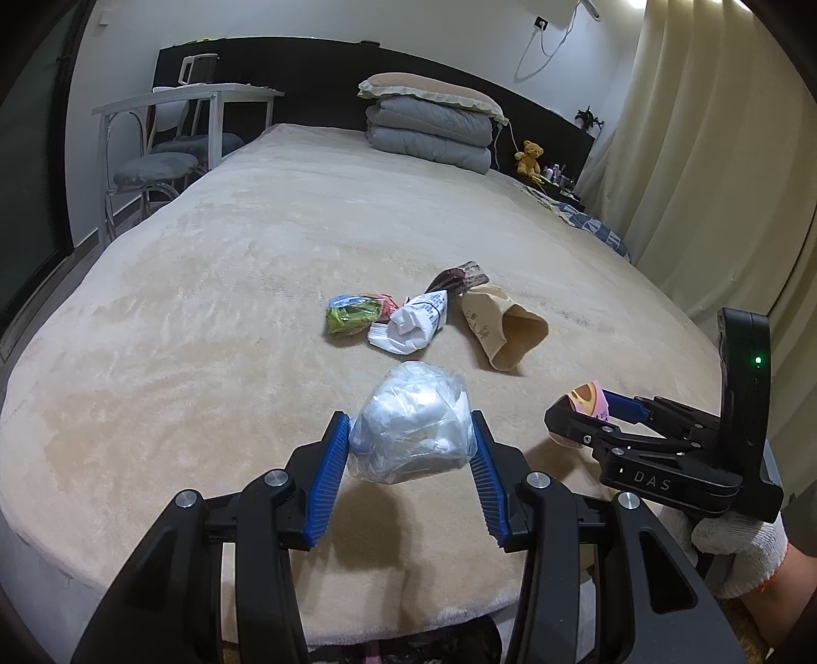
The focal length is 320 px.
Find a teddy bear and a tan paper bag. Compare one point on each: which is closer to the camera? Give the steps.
Teddy bear: pixel (529, 167), depth ~ 177.3 cm
Tan paper bag: pixel (506, 330), depth ~ 27.1 cm
Compare the depths: 27.1 < 177.3
Closer to the camera: tan paper bag
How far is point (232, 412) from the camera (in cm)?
17.7
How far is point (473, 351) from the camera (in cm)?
30.0
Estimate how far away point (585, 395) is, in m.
0.198
